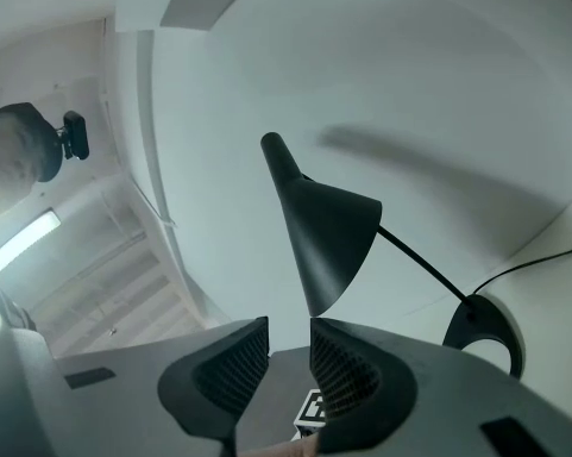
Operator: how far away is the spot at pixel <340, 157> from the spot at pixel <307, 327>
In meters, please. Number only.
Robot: 0.75
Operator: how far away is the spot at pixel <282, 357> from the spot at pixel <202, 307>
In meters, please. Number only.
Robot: 2.64
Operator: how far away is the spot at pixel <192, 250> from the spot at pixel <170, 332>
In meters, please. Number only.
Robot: 5.58
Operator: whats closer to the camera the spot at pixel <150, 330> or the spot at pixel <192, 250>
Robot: spot at pixel <192, 250>
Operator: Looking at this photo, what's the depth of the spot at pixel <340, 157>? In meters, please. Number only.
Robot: 0.31
